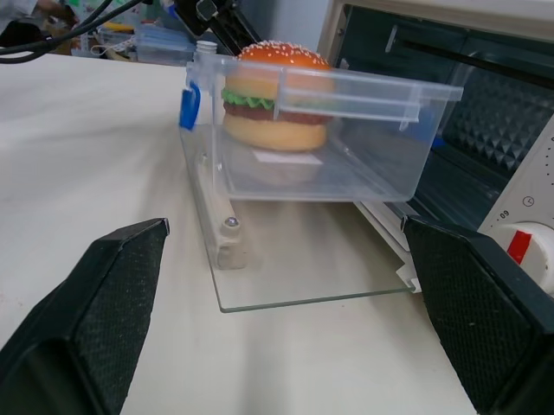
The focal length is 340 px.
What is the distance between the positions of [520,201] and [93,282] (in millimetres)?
201

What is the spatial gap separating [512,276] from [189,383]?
15.0 cm

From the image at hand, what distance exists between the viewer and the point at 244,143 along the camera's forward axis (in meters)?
0.259

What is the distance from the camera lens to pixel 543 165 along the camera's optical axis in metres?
0.167

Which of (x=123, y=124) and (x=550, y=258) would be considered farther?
(x=123, y=124)

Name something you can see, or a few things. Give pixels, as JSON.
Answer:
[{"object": "lowered glass door", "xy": [298, 272]}]

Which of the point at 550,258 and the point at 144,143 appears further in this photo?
the point at 144,143

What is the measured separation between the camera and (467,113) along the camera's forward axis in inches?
15.48

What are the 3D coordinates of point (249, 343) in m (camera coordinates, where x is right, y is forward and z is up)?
(-0.012, 0.188, -0.076)

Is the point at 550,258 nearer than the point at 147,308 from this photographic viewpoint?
No

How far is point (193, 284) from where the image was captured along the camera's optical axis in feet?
0.714

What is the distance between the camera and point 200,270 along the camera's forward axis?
0.229 metres

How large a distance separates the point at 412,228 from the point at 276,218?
0.671ft

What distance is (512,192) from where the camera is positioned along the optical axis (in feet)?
0.599

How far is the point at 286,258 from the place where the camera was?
25.5 centimetres

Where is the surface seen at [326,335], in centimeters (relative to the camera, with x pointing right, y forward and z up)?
(3.2, 20.2, -7.6)

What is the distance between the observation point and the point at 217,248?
0.740 feet

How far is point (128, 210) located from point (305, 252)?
144 mm
